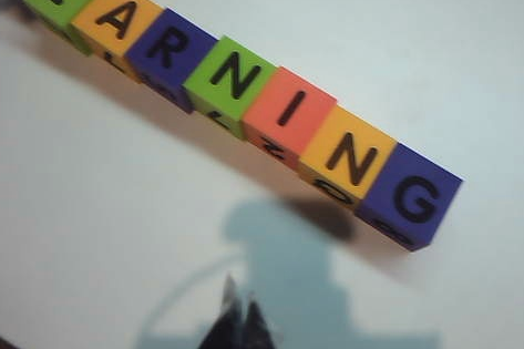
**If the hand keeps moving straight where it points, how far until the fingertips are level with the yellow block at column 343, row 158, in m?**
0.219m

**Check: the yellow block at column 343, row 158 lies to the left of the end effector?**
nope

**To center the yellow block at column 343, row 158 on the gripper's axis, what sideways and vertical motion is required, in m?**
right 0.042m and down 0.123m

